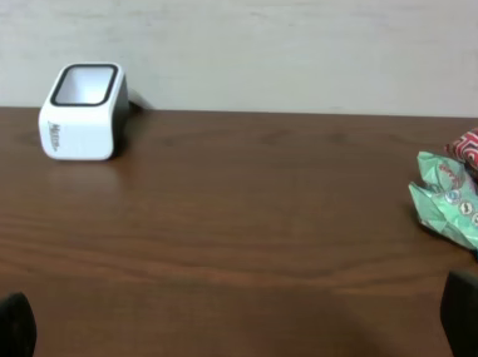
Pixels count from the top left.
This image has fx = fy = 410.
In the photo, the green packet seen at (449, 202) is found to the right of the gripper.
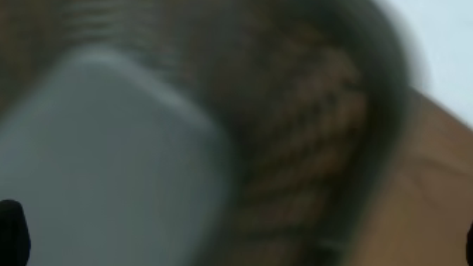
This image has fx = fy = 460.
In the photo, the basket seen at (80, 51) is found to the left of the gripper.
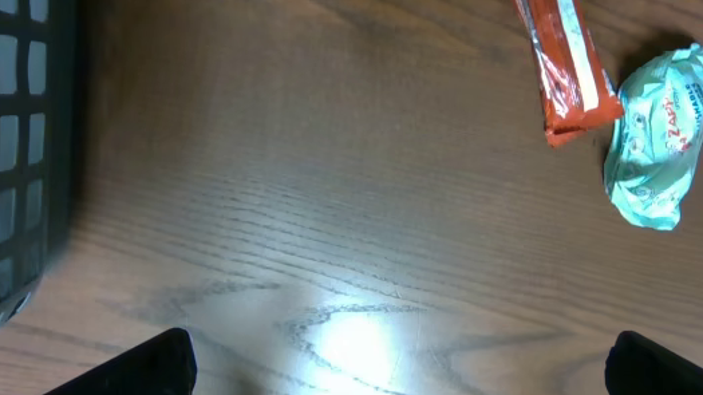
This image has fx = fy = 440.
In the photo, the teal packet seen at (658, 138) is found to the right of the gripper.
